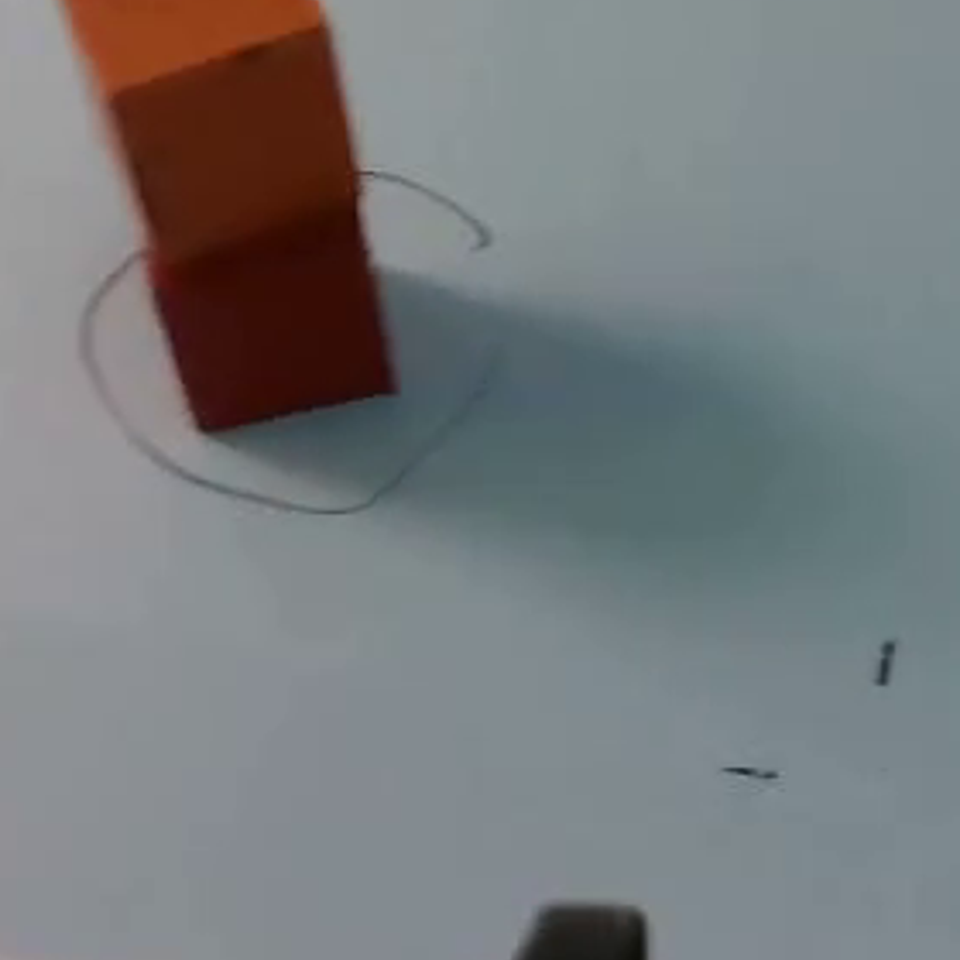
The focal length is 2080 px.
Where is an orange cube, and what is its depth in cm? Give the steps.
Pixel: (207, 80)
Opposite edges: (106, 120), (330, 41)
Apparent size = sqrt((330 - 106)^2 + (120 - 41)^2) = 238 px
Real size: about 4.8 cm
Distance from the camera = focal length * real size / apparent size = 2080 * 4.8 / 238 = 41.9 cm
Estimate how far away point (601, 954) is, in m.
0.107
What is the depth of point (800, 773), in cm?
43.6
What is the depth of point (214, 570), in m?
0.477
